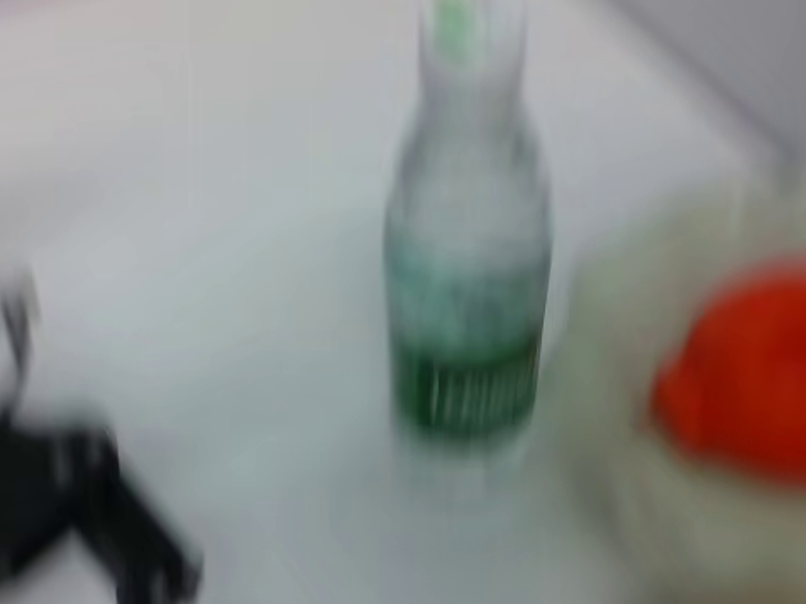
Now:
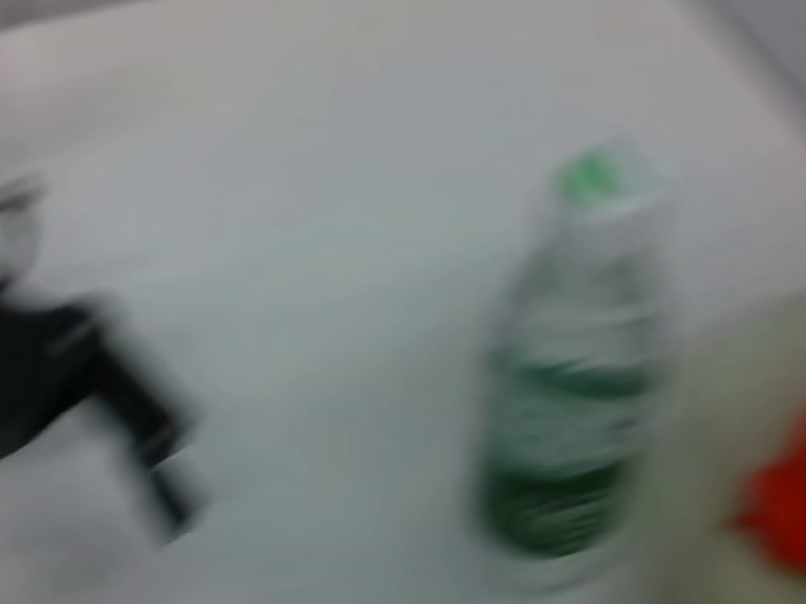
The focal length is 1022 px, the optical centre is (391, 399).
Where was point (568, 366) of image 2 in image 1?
[461, 243]
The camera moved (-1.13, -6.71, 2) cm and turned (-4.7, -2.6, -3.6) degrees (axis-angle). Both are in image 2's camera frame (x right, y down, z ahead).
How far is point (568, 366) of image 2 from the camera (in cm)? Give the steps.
In image 1: (461, 243)
Lens distortion: small
Corrected for the turn = (461, 243) rotated by (4.7, 2.6, 3.6) degrees = (522, 161)
Shift in y = 161 - 366 = -205 px
Pixels from centre = 161 - 399 = -238 px
Depth = (focal length · move down - pixels from centre · move ahead) / shift = (1022 · (-6.71) - (-238) · 2) / (-205) = (-6857.62 - (-476)) / (-205) = -6381.62 / (-205) = 31.1 cm
